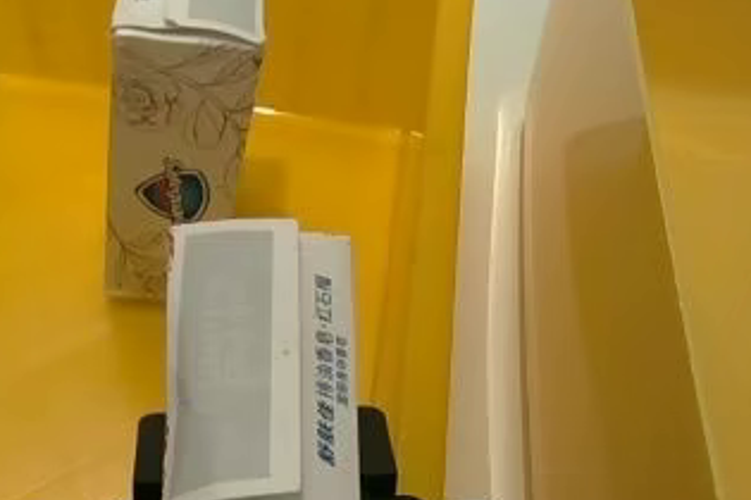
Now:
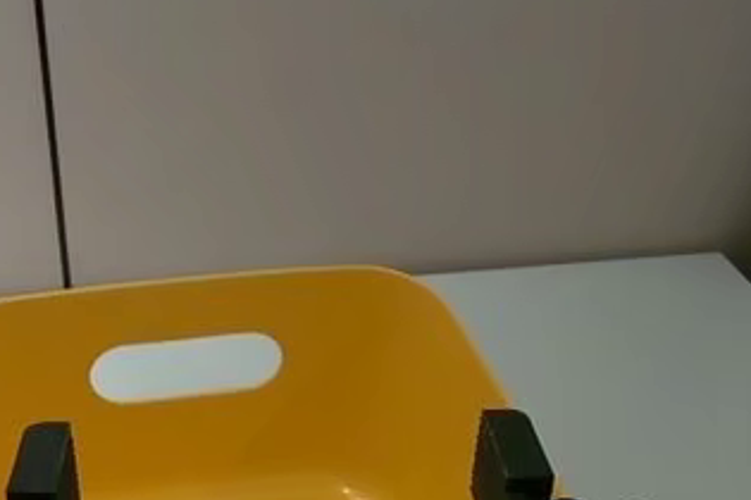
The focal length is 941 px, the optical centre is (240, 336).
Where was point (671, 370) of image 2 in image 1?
out of view
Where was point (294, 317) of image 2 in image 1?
out of view
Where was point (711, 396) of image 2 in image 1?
out of view
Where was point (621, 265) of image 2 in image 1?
out of view
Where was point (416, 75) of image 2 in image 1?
out of view
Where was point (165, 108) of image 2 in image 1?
out of view
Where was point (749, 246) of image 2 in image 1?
out of view
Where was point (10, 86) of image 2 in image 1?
out of view
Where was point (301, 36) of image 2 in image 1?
out of view
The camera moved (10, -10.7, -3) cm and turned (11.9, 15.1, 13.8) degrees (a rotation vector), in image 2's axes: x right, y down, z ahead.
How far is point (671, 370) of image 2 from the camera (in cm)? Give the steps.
Match in image 1: out of view, so can't triangulate
Depth ≈ 47.0 cm
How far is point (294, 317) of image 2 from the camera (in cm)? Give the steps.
Match in image 1: out of view, so can't triangulate
Depth ≈ 36.6 cm
